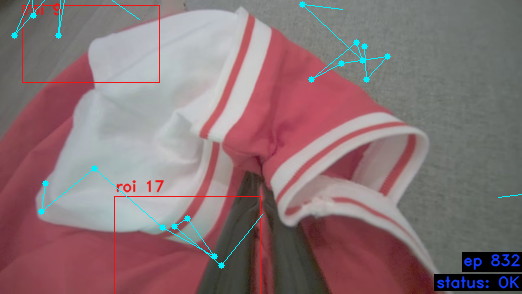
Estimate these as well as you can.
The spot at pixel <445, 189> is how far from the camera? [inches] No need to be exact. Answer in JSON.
{"estimate_in": 4}
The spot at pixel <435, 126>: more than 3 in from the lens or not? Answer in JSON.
{"estimate": true}
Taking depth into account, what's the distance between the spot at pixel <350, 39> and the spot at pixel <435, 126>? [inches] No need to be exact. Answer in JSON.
{"estimate_in": 3}
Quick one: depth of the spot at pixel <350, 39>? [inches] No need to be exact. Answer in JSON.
{"estimate_in": 5}
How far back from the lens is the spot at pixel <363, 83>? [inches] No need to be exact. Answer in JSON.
{"estimate_in": 5}
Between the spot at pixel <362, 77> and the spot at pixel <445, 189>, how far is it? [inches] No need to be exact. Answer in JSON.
{"estimate_in": 3}
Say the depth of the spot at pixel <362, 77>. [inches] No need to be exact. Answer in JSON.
{"estimate_in": 5}
